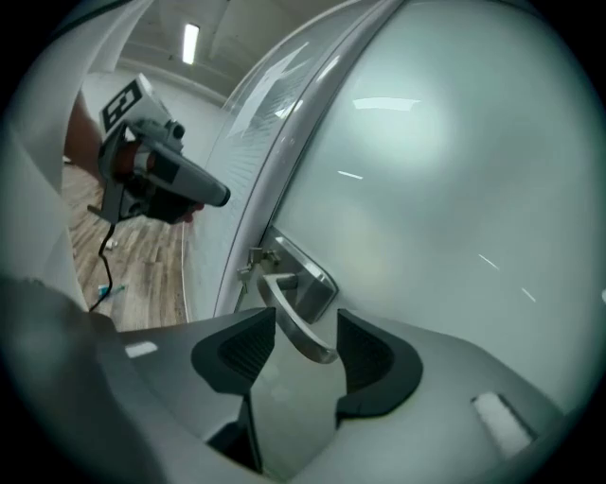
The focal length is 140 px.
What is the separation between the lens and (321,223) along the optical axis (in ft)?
0.633

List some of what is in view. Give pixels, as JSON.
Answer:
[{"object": "lever handle", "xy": [285, 303]}]

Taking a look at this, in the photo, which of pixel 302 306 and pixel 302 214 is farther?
pixel 302 214

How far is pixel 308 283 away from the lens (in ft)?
0.589

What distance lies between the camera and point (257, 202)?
0.236 meters

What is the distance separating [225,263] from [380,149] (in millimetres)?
340

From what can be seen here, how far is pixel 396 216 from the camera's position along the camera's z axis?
0.428 feet

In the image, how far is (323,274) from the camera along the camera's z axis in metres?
0.173

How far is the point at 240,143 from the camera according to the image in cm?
37.7

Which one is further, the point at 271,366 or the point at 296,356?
the point at 271,366

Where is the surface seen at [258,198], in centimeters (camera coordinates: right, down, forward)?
(-7.7, -7.1, 23.4)

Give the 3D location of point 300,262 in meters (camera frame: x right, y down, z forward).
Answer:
(-0.005, 0.031, 0.193)

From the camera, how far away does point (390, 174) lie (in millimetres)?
137

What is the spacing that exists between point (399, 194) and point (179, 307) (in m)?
1.406

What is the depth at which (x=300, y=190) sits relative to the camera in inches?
8.92

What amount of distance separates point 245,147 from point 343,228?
0.353 meters

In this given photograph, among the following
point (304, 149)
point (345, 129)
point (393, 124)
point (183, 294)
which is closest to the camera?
point (393, 124)

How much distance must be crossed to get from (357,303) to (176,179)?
0.217 metres
